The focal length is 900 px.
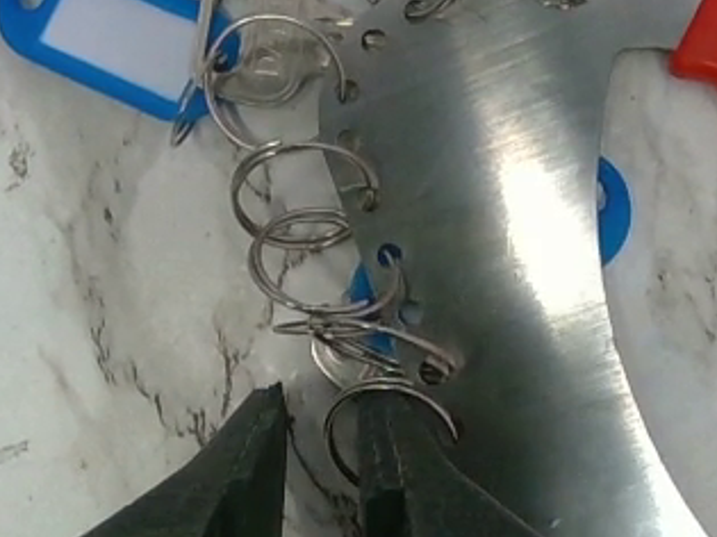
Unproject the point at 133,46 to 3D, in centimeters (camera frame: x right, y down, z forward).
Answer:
(-4.0, -4.0, 16.2)

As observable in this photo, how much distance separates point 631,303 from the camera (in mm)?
145

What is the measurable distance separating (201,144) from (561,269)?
0.07 meters

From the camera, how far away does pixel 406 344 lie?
15.1cm

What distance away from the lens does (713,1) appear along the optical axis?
140mm

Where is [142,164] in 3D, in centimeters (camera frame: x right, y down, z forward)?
(-3.9, -1.9, 16.3)

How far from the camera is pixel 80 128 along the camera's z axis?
165 millimetres

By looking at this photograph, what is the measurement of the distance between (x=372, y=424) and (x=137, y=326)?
2.22 inches

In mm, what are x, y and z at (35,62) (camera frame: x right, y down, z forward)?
(-59, -38, 165)

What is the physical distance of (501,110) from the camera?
0.489 ft

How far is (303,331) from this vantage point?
0.16m

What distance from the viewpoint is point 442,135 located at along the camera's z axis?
0.15 meters

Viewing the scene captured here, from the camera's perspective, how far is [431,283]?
15.0cm

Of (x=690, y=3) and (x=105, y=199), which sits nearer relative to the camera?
(x=690, y=3)

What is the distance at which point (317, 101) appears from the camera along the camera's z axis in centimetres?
15.6

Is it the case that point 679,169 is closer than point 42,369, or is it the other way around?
point 679,169

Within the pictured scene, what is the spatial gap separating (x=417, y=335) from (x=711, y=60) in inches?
2.51

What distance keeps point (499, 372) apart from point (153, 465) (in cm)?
6.4
